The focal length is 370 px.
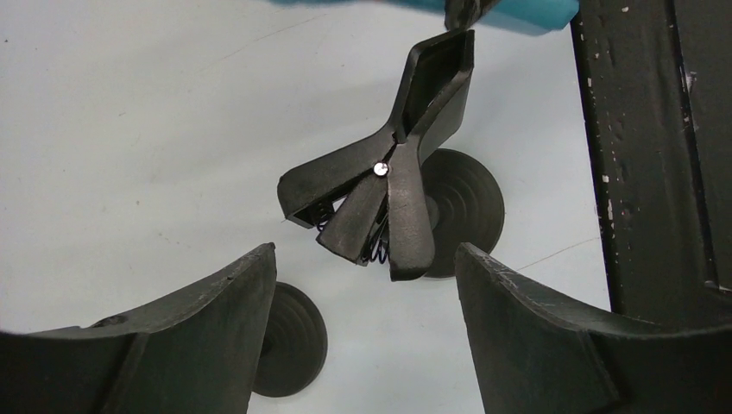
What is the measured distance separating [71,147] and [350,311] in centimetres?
39.9

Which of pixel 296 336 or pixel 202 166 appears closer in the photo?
pixel 296 336

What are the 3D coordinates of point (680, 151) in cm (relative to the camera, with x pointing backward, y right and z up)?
(-26.8, 22.7, 4.1)

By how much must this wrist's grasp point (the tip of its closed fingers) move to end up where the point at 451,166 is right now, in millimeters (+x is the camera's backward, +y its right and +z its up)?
(-159, 70, 53)

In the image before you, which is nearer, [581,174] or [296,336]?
[581,174]

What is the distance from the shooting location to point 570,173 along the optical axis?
292mm

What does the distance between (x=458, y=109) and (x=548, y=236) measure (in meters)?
0.21

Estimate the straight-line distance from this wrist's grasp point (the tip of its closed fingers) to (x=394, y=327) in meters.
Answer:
0.20

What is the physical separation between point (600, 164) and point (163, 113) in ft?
1.41

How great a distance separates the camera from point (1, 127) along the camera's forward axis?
486 mm

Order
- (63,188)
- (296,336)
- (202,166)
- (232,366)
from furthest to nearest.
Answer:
(63,188), (202,166), (296,336), (232,366)

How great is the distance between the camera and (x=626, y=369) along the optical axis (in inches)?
2.03

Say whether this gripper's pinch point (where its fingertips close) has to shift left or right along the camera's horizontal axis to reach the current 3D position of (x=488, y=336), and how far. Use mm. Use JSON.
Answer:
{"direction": "right", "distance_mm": 37}

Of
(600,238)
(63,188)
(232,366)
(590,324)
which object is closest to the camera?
(590,324)

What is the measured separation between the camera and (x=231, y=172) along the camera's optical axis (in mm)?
382

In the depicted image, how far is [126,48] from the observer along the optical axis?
0.42 metres

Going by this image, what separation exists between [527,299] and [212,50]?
1.343 ft

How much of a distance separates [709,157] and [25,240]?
71.7 centimetres

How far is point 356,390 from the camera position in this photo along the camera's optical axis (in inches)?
13.45

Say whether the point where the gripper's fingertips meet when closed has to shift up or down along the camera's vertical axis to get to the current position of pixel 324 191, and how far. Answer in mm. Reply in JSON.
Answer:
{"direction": "up", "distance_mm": 24}

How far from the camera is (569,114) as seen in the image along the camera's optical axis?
29.2 centimetres

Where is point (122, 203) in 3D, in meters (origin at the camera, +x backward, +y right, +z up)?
(-0.424, -0.284, 0.004)

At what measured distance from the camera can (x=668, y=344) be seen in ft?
0.14

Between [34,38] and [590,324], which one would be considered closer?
[590,324]

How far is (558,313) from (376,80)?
0.30 m

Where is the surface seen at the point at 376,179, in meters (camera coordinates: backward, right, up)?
(-0.106, 0.002, 0.008)

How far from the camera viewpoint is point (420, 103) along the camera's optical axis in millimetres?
113
